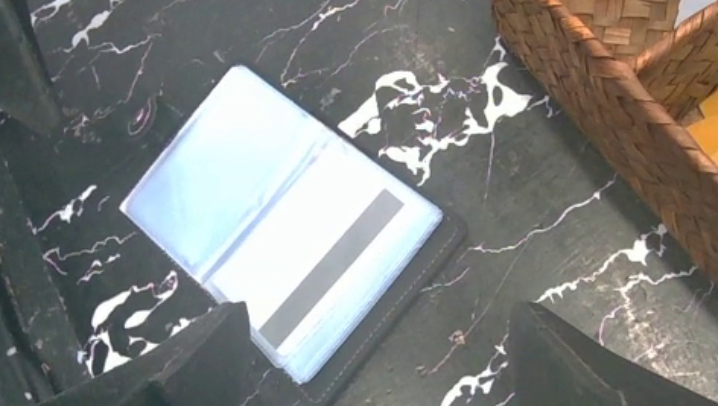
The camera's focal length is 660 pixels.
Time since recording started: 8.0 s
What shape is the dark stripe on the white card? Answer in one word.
Rectangle
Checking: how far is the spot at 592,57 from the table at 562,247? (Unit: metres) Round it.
0.09 m
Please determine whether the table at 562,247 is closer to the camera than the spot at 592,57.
no
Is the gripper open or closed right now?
The gripper is open.
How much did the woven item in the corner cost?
The photo can't tell me what it cost.
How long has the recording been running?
It has been running for 8.0 s.
